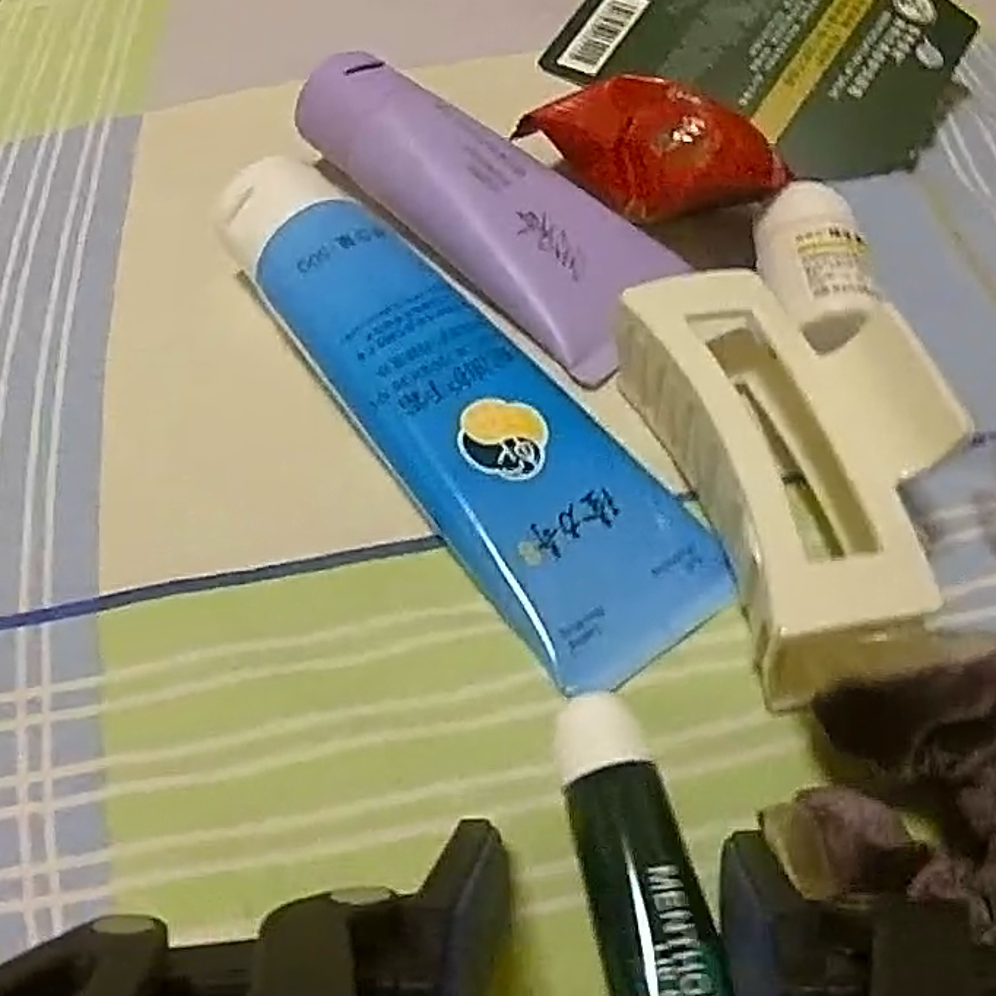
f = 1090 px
### To narrow the gap between the small white bottle at pixel (811, 249) and the purple tube at pixel (551, 256) by nudging only the purple tube at pixel (551, 256), which side of the purple tube at pixel (551, 256) do you touch, left or right, in the camera's view?
left

### Sharing only one half of the picture, left or right, which half would mostly leave out the dark green packet at pixel (795, 25)?
left

### Putting the small white bottle at pixel (811, 249) and the blue tube at pixel (560, 526) in a lunchbox without changing their sideways order in the image, on which side does the small white bottle at pixel (811, 249) end up: left or right?
right

### If the dark green packet at pixel (795, 25) and the purple tube at pixel (551, 256) were packed in a box in reverse order from how the photo shows them, which side would the dark green packet at pixel (795, 25) be on, right or left?
left

